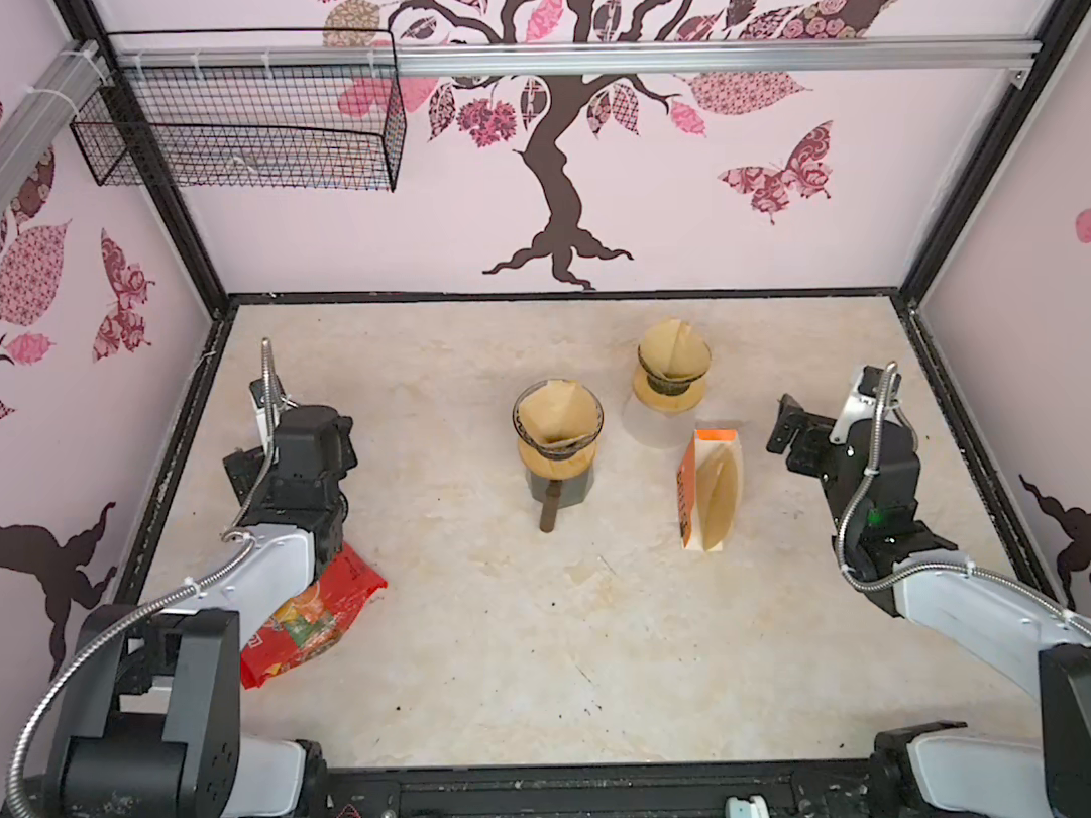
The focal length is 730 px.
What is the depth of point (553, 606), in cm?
90.0
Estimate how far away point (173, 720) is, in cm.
43.4
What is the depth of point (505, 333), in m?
1.21
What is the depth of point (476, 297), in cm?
124.5
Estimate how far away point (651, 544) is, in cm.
95.4
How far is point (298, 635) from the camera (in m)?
0.85
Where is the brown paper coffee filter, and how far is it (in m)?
(557, 410), 0.907 m
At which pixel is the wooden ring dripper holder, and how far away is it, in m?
(558, 470), 0.895 m
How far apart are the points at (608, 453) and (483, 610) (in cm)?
28.3
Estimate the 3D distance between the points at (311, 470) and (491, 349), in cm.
50.4
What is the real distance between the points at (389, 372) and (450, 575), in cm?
35.2
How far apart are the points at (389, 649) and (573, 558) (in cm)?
25.0
